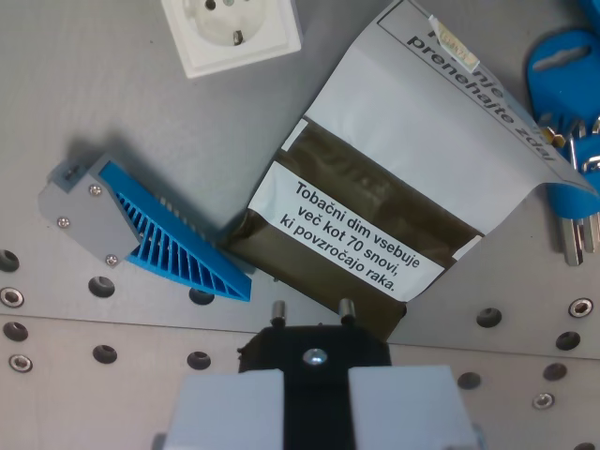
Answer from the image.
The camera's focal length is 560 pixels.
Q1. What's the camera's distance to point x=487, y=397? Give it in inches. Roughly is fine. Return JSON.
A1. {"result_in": 18}

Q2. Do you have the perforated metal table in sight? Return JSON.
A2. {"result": true}

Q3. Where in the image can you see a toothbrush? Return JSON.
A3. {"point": null}

